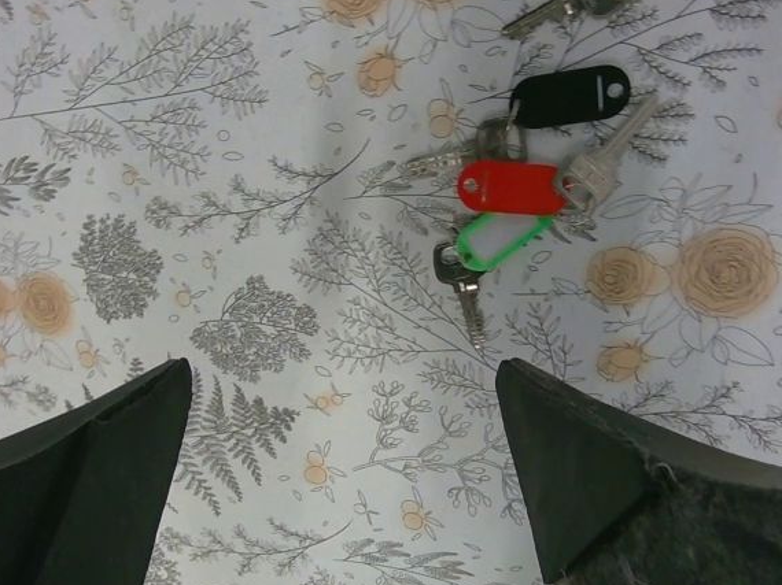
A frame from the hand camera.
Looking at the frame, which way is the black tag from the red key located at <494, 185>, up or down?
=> up
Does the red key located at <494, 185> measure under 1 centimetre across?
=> no
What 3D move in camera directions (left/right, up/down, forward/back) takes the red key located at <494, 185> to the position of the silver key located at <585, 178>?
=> right: 3.8 centimetres, then up: 0.2 centimetres, then back: 0.6 centimetres
